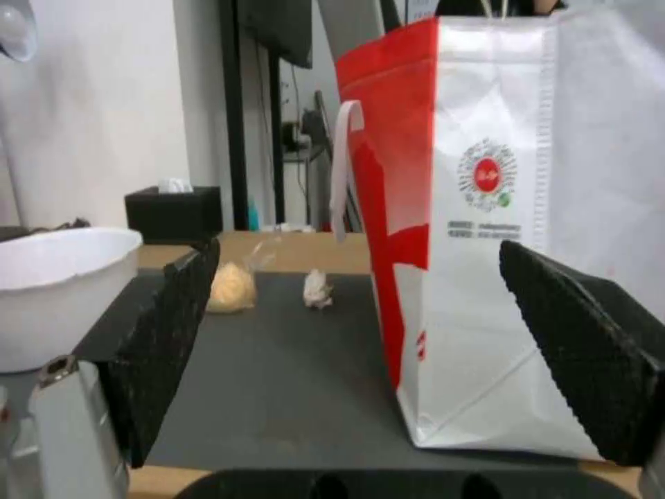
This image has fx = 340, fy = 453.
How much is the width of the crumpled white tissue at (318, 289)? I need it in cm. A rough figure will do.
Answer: 5
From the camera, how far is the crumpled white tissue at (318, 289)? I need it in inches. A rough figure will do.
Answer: 21
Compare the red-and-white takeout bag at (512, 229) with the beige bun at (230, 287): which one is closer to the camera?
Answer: red-and-white takeout bag
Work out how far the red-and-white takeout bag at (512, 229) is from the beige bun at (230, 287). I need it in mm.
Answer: 408
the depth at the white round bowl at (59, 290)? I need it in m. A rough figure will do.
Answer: 0.40
